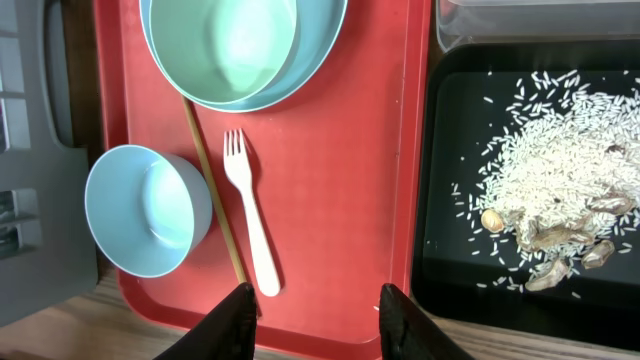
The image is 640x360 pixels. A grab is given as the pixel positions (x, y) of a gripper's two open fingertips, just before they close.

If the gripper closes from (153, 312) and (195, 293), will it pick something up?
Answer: No

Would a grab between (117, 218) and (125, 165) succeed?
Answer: No

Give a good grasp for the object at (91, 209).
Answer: [[150, 124], [161, 173]]

